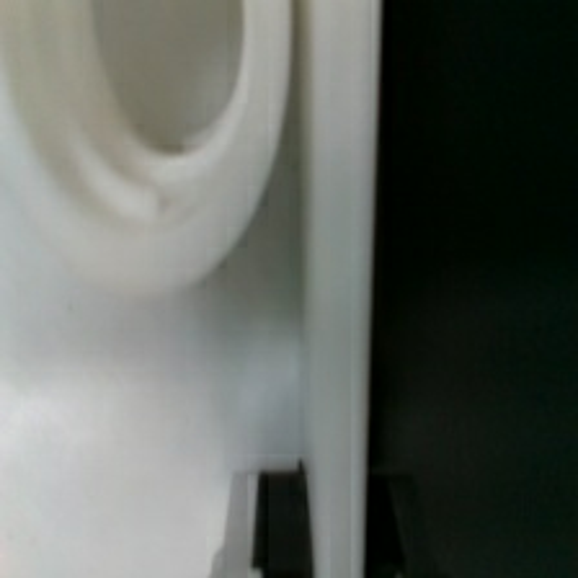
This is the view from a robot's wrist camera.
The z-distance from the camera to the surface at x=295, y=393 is 8 cm.
